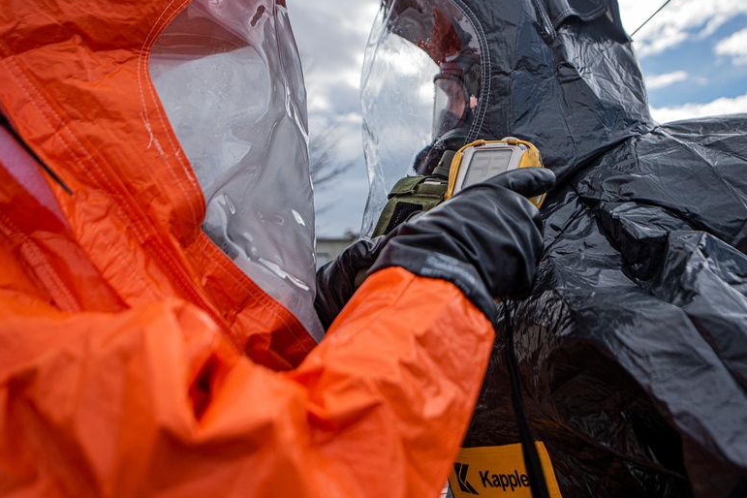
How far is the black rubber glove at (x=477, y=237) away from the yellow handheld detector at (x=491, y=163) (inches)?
6.8 inches
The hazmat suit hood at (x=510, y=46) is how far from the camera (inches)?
29.3 inches
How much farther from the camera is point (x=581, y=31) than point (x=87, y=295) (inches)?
13.9 inches
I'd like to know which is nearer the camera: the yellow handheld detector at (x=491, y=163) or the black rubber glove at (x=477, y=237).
the black rubber glove
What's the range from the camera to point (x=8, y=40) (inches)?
18.0 inches
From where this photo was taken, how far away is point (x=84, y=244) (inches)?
17.5 inches
